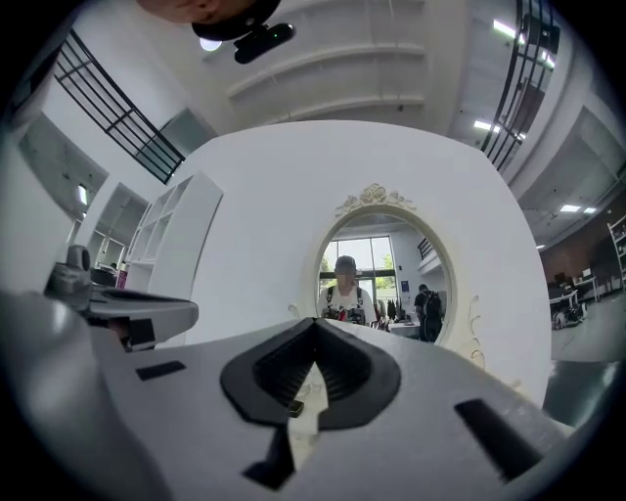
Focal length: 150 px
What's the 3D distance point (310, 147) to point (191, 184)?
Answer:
0.80 m
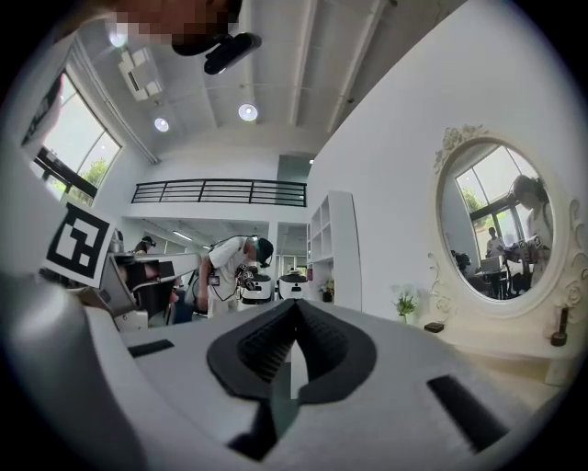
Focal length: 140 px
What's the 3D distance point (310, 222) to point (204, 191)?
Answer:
3.52 m
